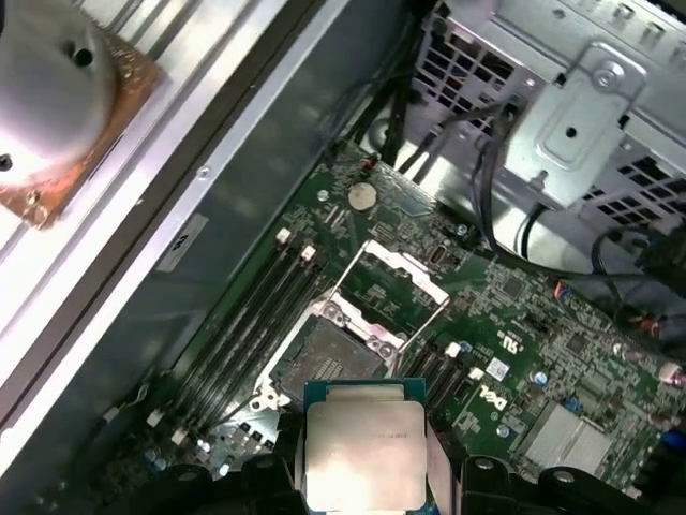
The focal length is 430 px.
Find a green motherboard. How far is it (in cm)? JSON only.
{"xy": [525, 355], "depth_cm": 29.3}
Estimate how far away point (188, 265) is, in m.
0.213
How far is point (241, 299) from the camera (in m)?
0.294
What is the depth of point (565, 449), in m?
0.277
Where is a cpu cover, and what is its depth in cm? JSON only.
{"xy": [396, 281], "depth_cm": 29.8}
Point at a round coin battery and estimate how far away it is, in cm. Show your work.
Location: (364, 195)
Opposite edges: (347, 197), (376, 197)
Size in the image = 376 - 347 = 29 px
Actual size ≈ 2.0 cm
Depth = focal length · actual size / size in the image = 430 · 2.0 / 29 = 29.7 cm
